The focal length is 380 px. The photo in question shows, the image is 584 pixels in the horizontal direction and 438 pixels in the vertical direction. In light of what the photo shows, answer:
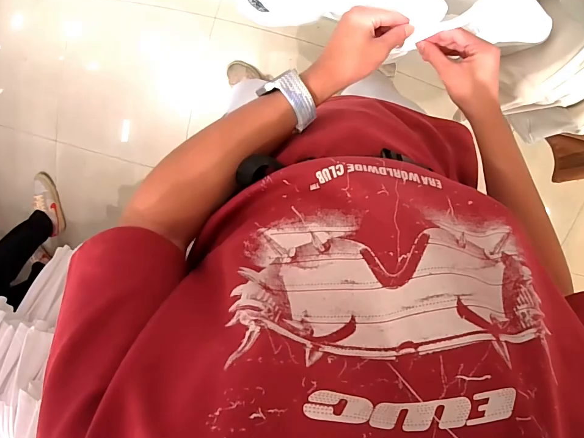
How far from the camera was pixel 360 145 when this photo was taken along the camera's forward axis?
32.8cm

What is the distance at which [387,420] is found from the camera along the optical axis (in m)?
0.171

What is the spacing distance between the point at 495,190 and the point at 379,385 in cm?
28.0

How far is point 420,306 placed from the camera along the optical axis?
0.208m

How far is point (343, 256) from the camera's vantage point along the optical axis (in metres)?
0.252

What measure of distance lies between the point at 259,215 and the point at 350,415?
18.0cm

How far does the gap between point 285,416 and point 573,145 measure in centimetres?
77.8

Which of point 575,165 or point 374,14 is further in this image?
point 575,165

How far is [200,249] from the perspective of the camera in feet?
1.103

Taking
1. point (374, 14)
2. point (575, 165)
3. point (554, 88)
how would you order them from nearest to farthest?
point (374, 14) < point (554, 88) < point (575, 165)

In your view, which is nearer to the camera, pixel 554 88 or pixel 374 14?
pixel 374 14

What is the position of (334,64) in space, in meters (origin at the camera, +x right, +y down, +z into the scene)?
(0.039, -0.153, 0.346)

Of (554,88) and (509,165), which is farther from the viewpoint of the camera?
(554,88)

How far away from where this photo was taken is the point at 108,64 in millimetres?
1259

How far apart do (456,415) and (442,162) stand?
0.265 m

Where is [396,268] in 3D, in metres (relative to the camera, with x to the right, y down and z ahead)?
(0.066, 0.032, 0.232)

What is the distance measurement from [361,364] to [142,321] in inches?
5.41

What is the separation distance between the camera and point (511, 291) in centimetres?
21.3

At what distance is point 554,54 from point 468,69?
218 millimetres

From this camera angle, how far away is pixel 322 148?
334mm

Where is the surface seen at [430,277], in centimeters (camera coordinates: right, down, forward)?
(8.3, 3.7, 21.4)

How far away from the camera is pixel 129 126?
133.9cm

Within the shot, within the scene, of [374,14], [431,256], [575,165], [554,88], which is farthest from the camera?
[575,165]
